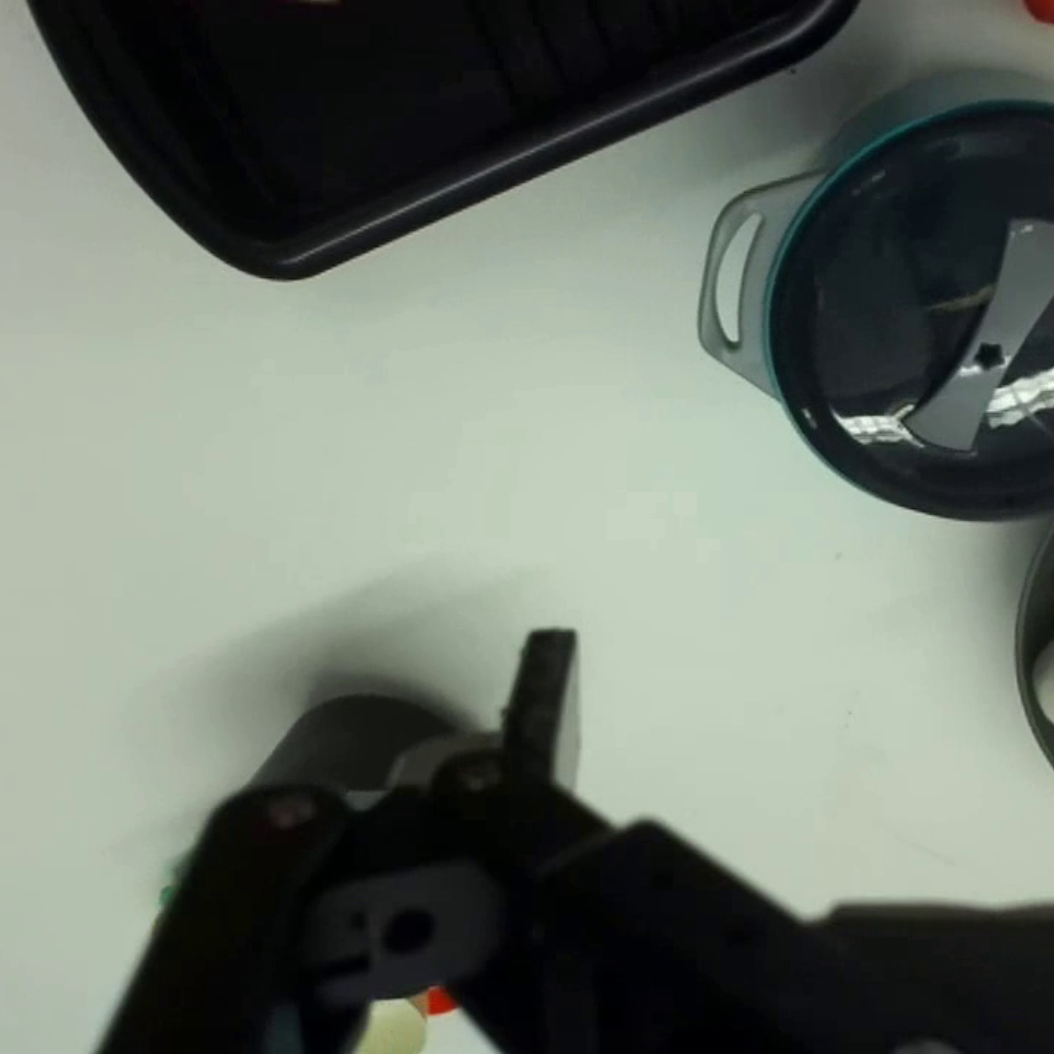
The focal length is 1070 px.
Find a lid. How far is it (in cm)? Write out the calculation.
Location: (997, 327)
Opposite edges: (971, 109), (1022, 514)
Size in pixels = √((1022 - 971)² + (514 - 109)²) = 408 px
Physical size ≈ 10.9 cm
Distance = focal length × physical size / size in pixels = 1070 × 10.9 / 408 = 28.6 cm
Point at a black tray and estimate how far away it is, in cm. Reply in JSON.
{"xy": [315, 122], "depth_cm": 36.7}
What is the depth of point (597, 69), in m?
0.342
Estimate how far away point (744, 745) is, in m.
0.483
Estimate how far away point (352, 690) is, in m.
0.502
